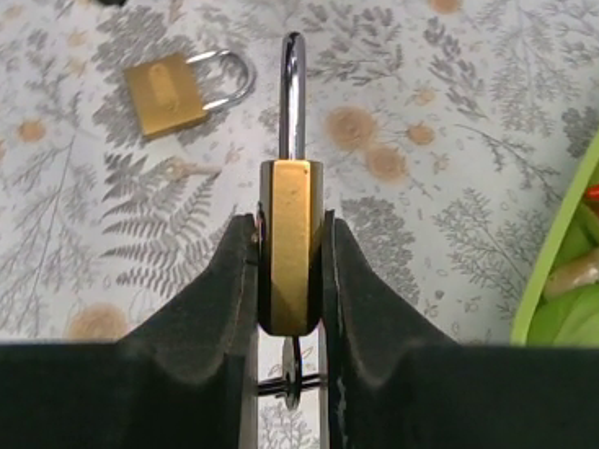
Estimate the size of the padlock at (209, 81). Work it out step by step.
Physical span ≈ 10.1 cm
Edge pixels: (135, 104), (253, 69)
Span in pixels = √((253 - 135)² + (104 - 69)²) = 123 px
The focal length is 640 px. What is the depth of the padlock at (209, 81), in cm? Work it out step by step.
Depth = focal length · physical span / span in pixels = 640 · 10.1 / 123 = 52.6 cm
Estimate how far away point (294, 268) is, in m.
0.114
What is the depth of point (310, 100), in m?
0.518
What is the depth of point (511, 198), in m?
0.476
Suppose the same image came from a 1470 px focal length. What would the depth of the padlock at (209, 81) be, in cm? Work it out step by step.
Depth = focal length · physical span / span in pixels = 1470 · 10.1 / 123 = 120.7 cm
